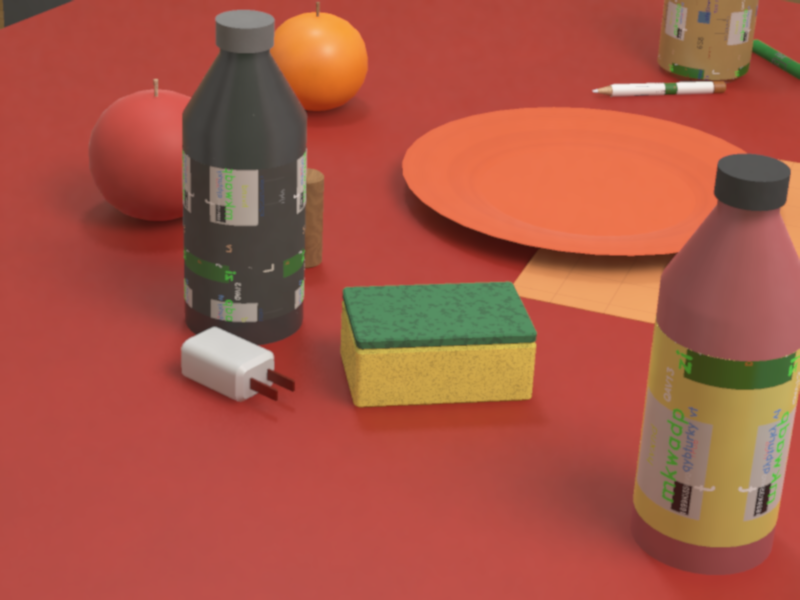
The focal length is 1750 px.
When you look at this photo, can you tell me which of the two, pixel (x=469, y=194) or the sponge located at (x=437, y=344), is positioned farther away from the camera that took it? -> pixel (x=469, y=194)
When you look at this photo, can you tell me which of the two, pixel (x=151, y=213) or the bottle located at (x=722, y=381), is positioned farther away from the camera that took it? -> pixel (x=151, y=213)
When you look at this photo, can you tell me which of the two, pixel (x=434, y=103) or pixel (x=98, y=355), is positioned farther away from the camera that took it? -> pixel (x=434, y=103)
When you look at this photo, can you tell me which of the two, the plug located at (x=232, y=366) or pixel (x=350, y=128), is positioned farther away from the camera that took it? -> pixel (x=350, y=128)
